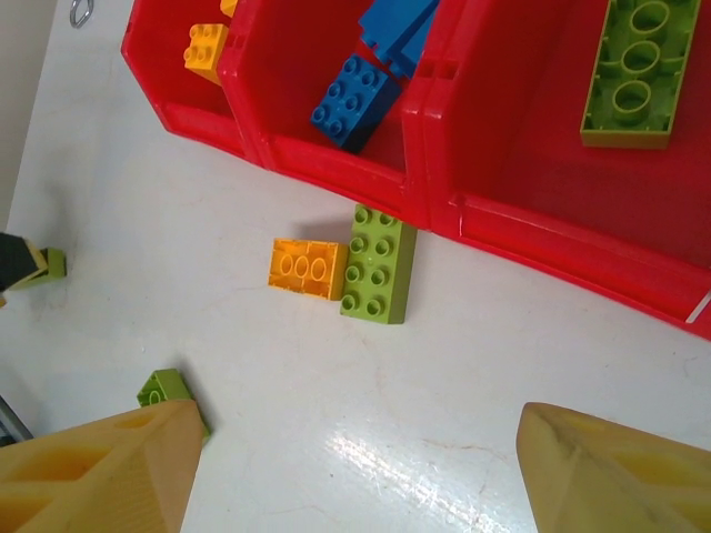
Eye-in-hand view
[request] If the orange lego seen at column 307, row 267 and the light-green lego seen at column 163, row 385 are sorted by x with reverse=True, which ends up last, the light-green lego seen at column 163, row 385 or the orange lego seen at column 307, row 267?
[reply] the light-green lego
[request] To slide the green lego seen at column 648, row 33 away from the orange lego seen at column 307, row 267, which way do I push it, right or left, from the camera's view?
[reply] right
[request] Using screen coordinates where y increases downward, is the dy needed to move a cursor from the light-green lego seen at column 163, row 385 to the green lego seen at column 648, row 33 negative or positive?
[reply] negative
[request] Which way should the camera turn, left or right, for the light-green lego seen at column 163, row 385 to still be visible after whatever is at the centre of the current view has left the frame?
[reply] left
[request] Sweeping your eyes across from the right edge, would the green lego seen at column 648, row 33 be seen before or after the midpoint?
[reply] before
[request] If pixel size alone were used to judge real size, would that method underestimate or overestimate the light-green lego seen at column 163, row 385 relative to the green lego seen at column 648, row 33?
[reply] underestimate
